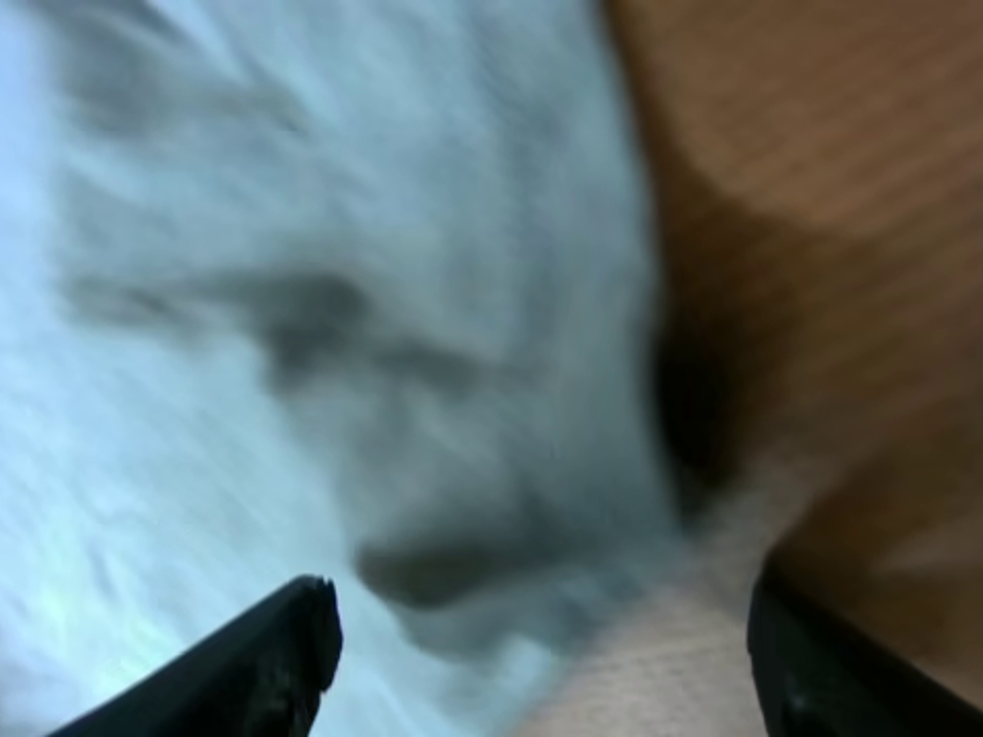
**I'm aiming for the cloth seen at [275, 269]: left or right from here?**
left

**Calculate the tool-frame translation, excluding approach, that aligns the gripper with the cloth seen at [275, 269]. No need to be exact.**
left: 0.05 m, up: 0.04 m

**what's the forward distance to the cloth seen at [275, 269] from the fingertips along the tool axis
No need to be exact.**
approx. 0.04 m

